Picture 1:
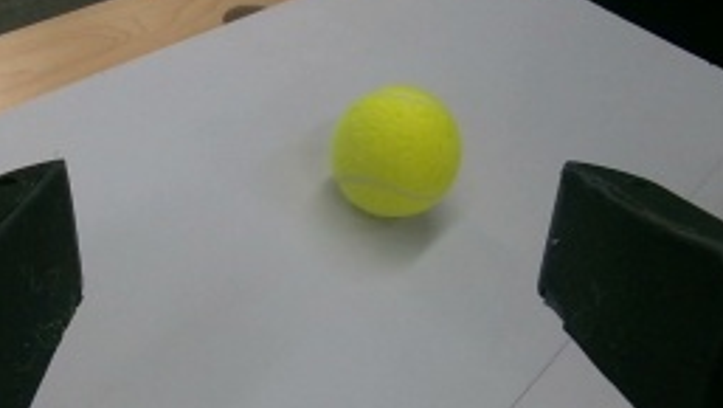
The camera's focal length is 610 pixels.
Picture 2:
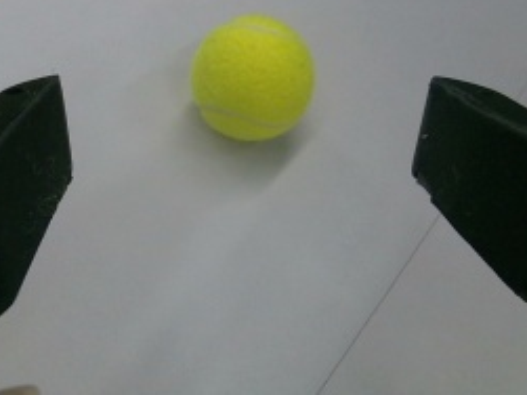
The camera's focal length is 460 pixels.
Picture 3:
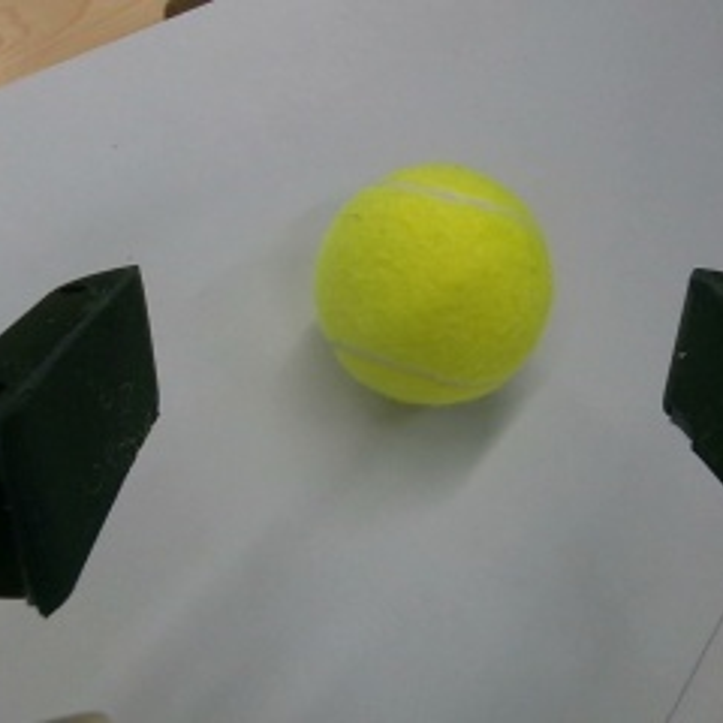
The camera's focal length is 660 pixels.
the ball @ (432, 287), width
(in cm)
6.1
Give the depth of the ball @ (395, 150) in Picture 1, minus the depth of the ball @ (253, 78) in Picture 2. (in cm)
6.8
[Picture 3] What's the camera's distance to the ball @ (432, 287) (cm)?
15.6
